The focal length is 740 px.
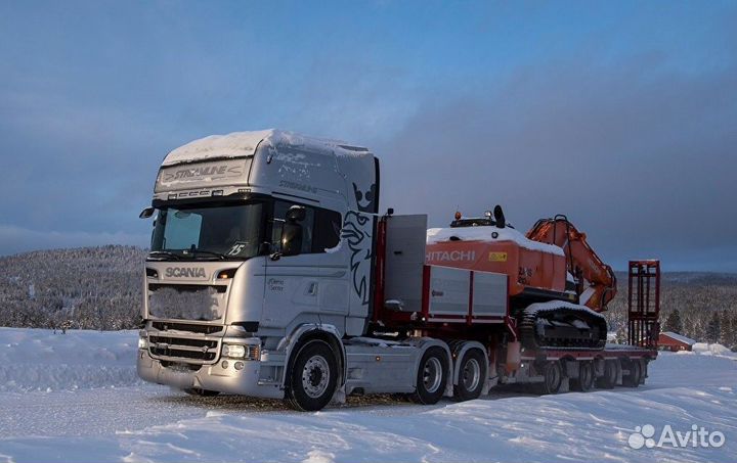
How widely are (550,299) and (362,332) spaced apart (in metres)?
6.05

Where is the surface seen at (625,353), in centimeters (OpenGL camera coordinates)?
(661, -313, -1908)

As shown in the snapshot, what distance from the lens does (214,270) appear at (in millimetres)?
9945

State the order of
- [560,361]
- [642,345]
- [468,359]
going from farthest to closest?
[642,345] > [560,361] > [468,359]

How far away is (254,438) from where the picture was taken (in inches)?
242

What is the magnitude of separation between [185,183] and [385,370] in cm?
424

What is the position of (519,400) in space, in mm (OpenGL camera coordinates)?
(2092, -2340, -10289)

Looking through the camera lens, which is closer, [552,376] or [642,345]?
[552,376]

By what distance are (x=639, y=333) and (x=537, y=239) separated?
5.77m

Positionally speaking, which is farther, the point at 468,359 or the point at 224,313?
the point at 468,359

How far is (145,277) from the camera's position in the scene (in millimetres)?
10953

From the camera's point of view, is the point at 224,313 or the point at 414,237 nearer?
the point at 224,313

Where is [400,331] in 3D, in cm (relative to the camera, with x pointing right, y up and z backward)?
(57, -177, -1308)

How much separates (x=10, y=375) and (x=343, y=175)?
718 cm

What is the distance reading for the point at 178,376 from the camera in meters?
10.3

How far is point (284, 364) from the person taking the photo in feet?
33.1

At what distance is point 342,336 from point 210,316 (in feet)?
7.27

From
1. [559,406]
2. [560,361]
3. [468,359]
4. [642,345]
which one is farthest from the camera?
[642,345]

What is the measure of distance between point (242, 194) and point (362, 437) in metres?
4.69

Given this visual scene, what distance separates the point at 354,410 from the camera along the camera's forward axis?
37.3 ft

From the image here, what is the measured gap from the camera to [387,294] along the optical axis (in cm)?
1260

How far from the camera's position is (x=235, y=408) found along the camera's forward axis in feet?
35.6

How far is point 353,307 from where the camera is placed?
37.5ft
